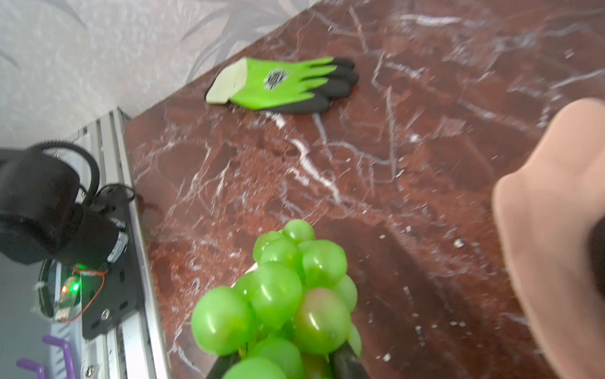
Measure the surface at column 297, row 114 to the surface at column 380, row 91, straight line. I need it in m. Roughly is fine. 0.12
Please identify which of the surface at column 113, row 67 and the surface at column 479, row 163 is nearest the camera. surface at column 479, row 163
How far do you reckon the surface at column 18, row 282 is from the surface at column 113, row 67? I need it in m. Roughly is fine. 0.37
Depth comparison between the surface at column 110, row 314 and the surface at column 18, row 282: which is farther? surface at column 18, row 282
